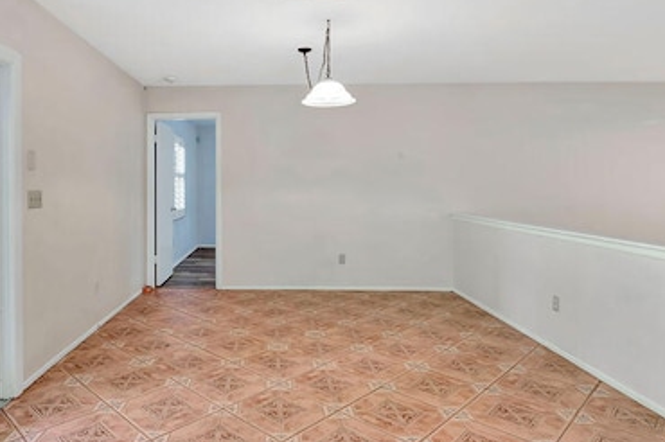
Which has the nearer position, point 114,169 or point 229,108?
point 114,169

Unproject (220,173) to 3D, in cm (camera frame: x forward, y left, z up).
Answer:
(486, 147, 62)

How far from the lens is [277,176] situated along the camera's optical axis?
499 centimetres

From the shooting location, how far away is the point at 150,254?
4.69 meters

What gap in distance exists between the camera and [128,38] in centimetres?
295

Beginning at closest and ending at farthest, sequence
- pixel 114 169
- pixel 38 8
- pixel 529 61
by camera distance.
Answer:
pixel 38 8 < pixel 114 169 < pixel 529 61

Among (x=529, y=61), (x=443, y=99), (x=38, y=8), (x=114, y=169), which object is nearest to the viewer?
(x=38, y=8)

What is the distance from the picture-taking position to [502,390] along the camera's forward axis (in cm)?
295

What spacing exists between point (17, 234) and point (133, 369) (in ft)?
4.07

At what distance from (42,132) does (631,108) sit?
634 cm

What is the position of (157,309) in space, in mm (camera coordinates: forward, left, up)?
(4046, 1889, -925)

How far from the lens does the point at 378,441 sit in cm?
227

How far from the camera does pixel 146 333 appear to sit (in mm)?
3412

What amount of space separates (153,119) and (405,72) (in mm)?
3002

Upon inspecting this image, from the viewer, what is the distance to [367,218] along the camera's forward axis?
5219 mm

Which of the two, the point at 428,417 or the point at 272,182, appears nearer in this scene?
the point at 428,417

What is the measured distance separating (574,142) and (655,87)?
1.13 meters

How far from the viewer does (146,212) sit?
4563 mm

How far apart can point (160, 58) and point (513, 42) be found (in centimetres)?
318

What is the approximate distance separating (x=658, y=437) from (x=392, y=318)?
1997 millimetres

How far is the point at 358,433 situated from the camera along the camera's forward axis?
2.31 metres

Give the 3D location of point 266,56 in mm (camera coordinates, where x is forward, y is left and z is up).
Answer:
(3688, 670, 1596)

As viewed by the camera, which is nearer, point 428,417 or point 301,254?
point 428,417
